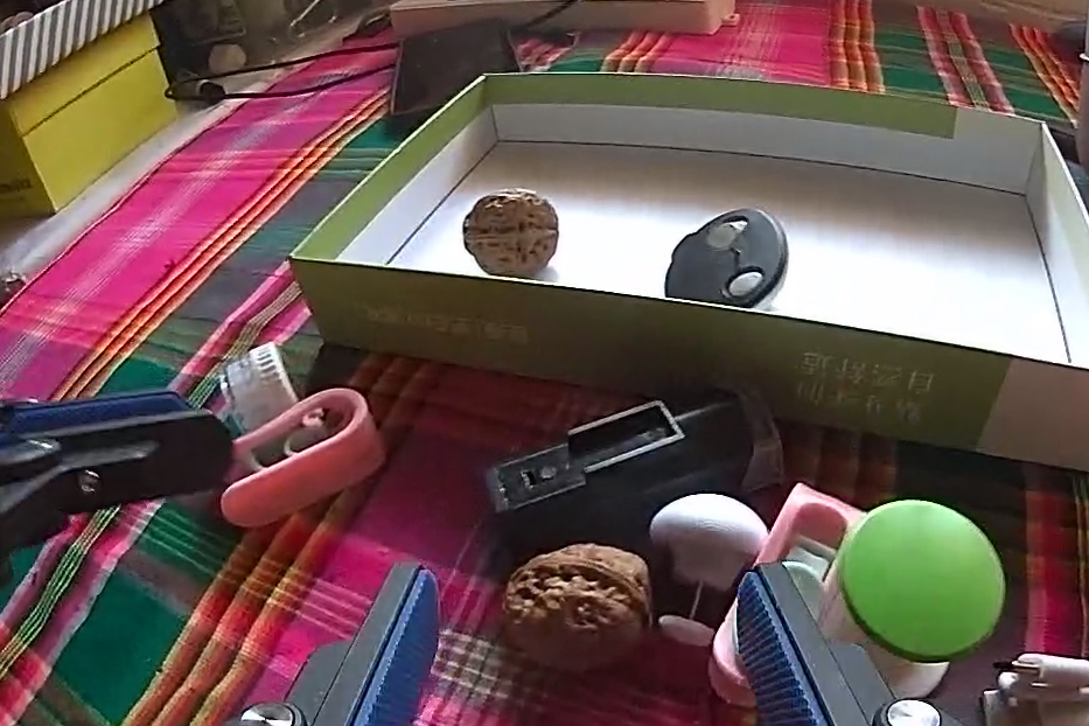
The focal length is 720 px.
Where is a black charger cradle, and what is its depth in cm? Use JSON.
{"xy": [622, 481], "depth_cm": 15.4}
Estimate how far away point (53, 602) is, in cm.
16.7
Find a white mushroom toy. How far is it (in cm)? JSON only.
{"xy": [710, 539], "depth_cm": 14.2}
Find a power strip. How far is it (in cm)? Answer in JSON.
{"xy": [655, 9], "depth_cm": 41.6}
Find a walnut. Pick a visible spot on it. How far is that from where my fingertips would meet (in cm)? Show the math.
Where the fingertips would meet: at (587, 597), depth ≈ 12.9 cm
Walnut: at (576, 604), depth ≈ 13.1 cm
Ahead = object depth − fingertip depth = 13.1 − 12.9 = 0.2 cm
Right of the fingertips ≈ -0.2 cm
Down from the fingertips ≈ 0.2 cm
Straight-line distance = √(ahead² + right² + down²) = √(0.2² + (-0.2)² + 0.2²) = 0.3 cm
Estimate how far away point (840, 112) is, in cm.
25.5
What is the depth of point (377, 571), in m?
0.167
